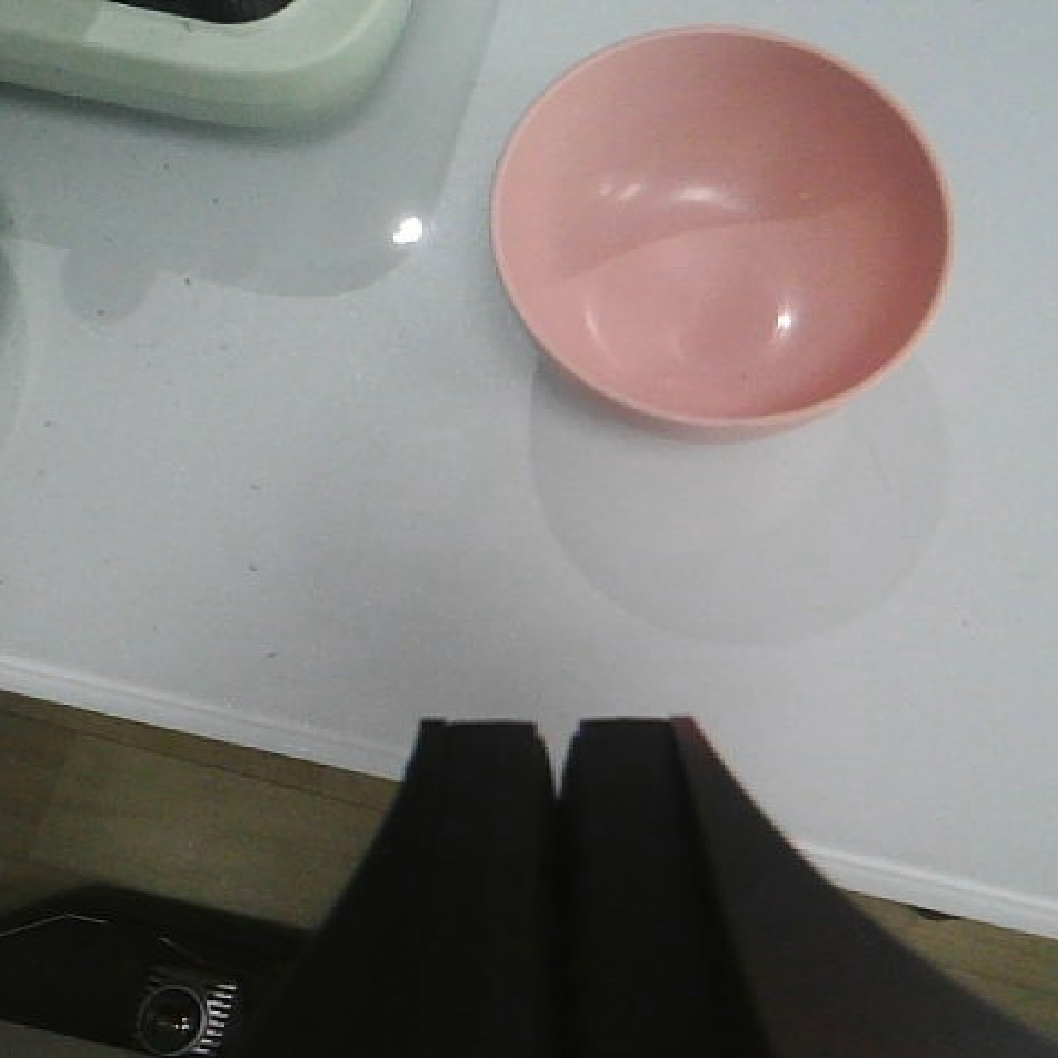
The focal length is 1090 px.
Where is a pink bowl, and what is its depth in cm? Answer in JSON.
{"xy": [723, 212], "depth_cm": 37.0}
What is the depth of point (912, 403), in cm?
36.7
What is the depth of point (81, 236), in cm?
38.5
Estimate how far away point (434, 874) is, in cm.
8.4
